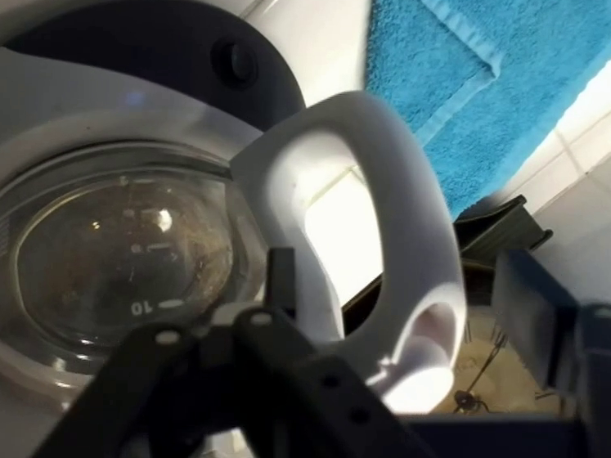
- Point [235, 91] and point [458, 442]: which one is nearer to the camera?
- point [458, 442]
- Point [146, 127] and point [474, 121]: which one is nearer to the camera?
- point [146, 127]
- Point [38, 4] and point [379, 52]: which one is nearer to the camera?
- point [38, 4]
